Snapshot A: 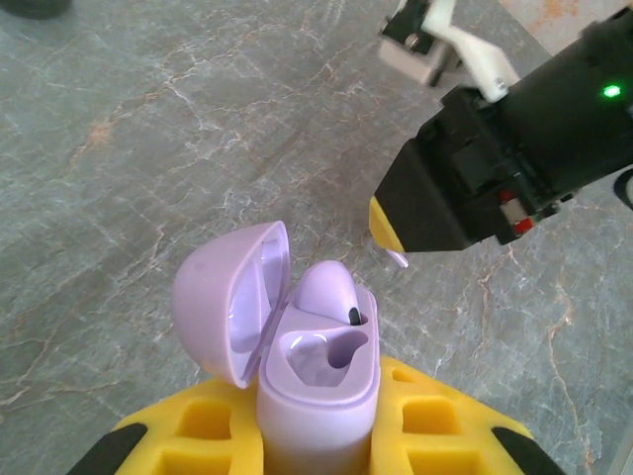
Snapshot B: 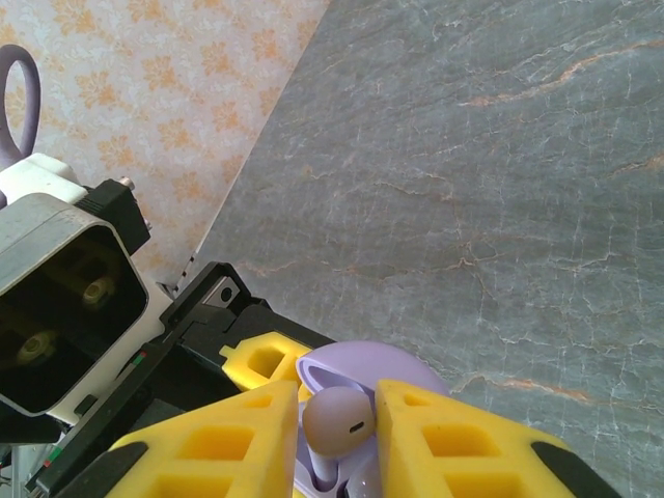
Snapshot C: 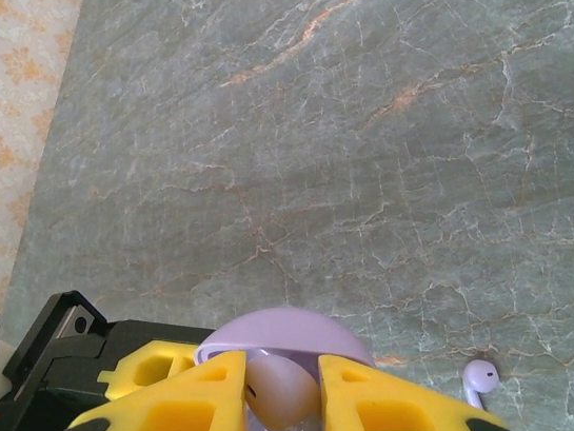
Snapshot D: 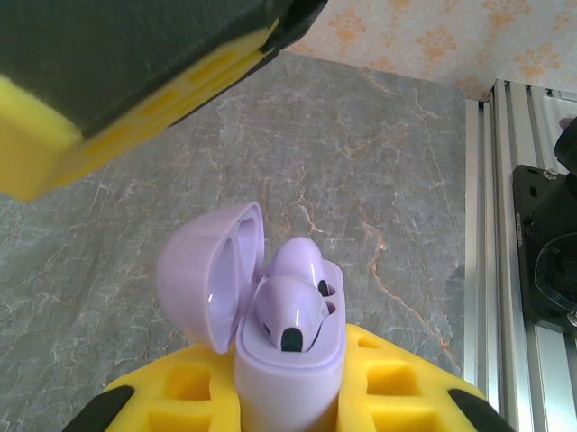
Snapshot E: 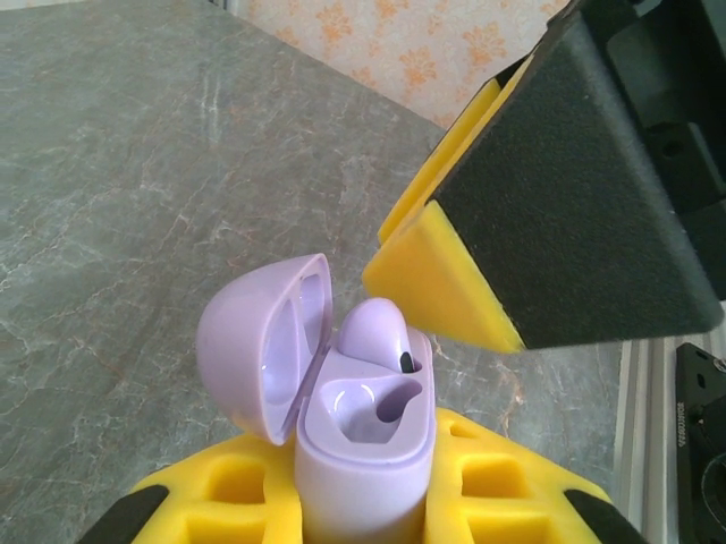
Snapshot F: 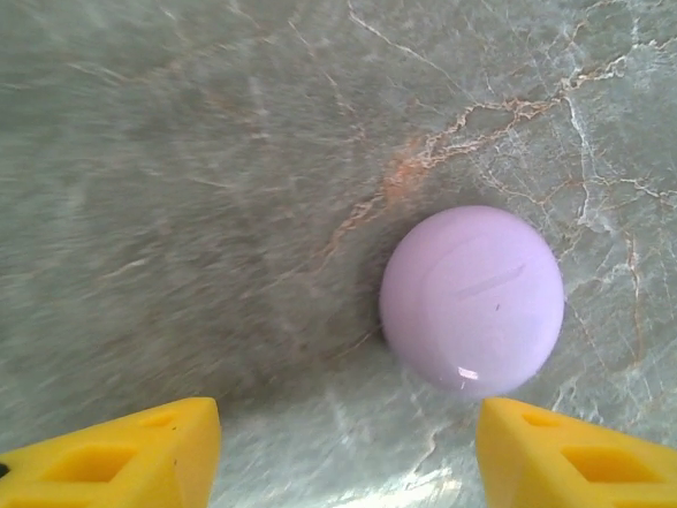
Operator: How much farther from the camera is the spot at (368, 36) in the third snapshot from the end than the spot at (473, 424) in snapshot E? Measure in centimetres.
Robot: 48.4 cm
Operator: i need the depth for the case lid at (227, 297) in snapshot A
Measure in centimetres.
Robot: 6.0 cm
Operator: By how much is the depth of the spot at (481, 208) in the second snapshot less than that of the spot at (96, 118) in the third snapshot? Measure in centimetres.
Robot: 17.2 cm
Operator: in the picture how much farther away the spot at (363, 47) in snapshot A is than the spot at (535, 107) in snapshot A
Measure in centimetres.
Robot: 21.1 cm
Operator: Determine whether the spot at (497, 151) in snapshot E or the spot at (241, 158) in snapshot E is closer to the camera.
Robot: the spot at (497, 151) in snapshot E
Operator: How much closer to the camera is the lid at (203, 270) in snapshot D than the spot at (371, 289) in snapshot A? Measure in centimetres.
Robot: 19.3 cm
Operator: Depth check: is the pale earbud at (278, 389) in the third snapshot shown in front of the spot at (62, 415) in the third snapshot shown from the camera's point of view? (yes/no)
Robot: yes
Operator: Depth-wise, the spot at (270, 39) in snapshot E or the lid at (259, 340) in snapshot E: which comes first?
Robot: the lid at (259, 340) in snapshot E
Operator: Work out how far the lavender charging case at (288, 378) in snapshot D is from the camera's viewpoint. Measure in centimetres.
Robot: 5.6 cm
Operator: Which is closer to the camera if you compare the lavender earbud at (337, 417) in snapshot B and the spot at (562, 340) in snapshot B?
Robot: the lavender earbud at (337, 417) in snapshot B
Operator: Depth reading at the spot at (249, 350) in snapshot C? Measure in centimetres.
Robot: 9.9 cm
